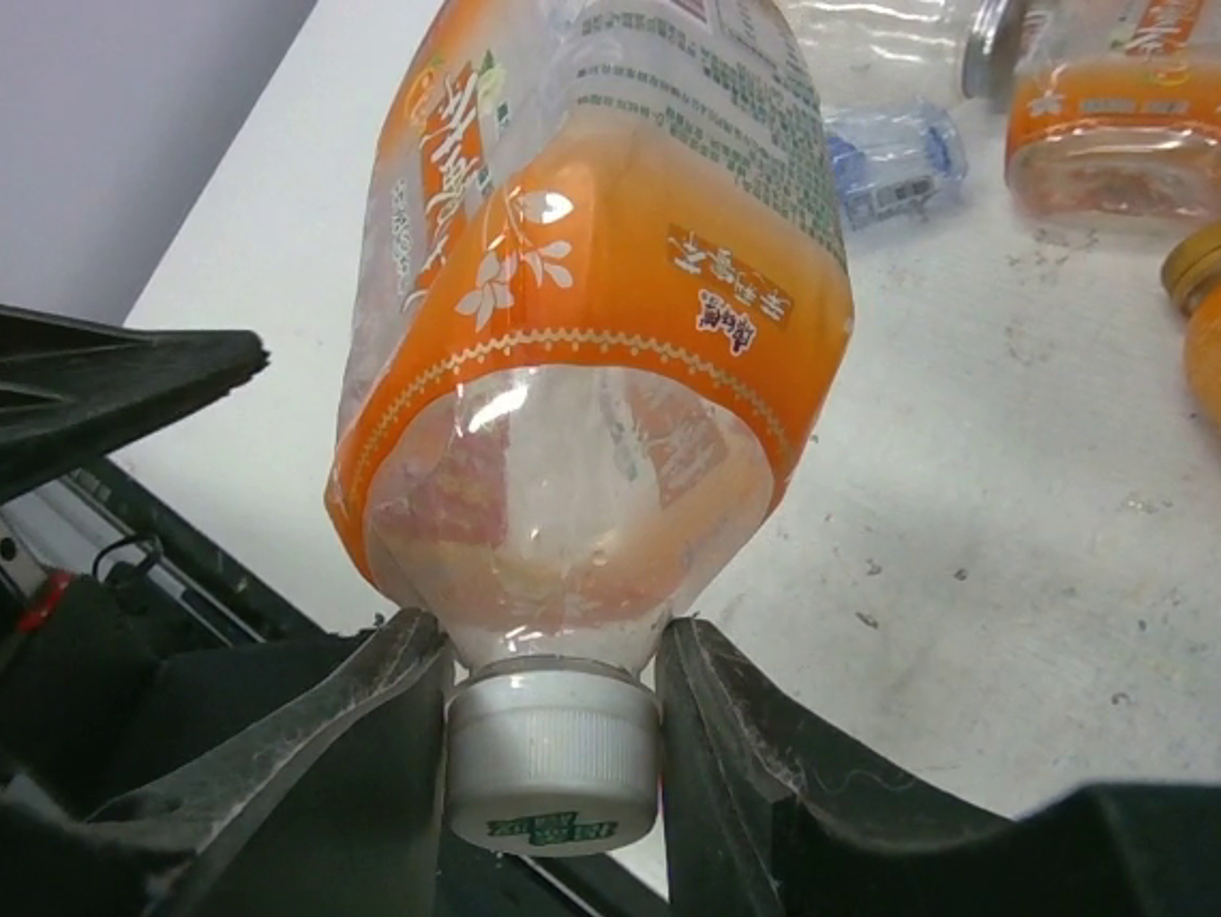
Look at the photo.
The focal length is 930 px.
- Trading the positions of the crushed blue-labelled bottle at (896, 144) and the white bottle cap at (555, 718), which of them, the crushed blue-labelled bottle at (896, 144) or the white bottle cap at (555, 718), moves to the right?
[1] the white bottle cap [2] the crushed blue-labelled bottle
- 1
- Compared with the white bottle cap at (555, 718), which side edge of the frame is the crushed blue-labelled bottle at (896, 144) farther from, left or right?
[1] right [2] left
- 2
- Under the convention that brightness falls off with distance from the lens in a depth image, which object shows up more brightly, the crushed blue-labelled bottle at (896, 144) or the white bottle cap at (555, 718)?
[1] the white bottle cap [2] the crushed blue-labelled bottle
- 1
